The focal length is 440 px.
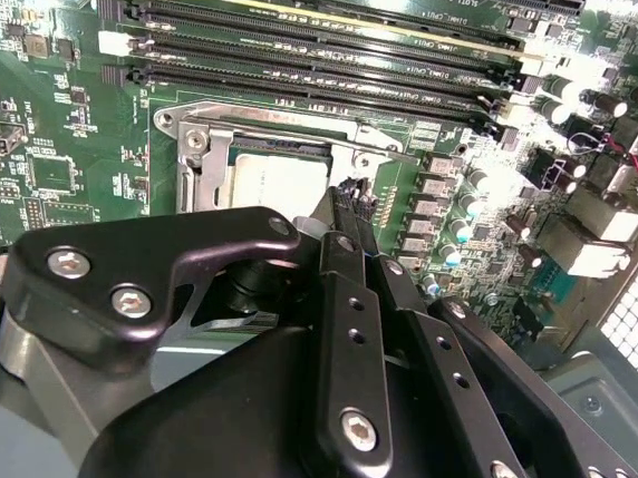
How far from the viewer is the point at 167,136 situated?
17.6cm

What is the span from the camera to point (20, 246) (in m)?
0.071

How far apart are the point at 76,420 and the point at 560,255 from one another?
0.695ft

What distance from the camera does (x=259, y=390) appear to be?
74 mm

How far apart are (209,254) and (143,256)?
0.014 meters

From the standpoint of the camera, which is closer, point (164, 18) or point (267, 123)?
point (164, 18)

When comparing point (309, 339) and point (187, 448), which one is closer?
point (187, 448)

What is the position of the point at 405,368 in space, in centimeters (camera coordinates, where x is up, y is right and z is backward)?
(-2.7, 1.8, -9.2)

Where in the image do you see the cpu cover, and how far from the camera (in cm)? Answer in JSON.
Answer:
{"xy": [210, 158], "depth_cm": 17.6}

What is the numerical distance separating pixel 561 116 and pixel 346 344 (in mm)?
158

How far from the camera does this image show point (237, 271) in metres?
0.107

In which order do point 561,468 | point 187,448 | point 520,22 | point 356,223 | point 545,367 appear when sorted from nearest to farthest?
point 187,448, point 561,468, point 356,223, point 520,22, point 545,367

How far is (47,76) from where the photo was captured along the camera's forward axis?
15.8 cm

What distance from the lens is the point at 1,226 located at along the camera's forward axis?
7.40 inches

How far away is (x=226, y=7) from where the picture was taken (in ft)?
0.499

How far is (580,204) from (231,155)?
6.44 inches

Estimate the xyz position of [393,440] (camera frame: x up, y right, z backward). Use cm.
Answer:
(-3.4, 1.2, -7.3)

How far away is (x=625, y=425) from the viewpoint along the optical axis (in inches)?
7.40
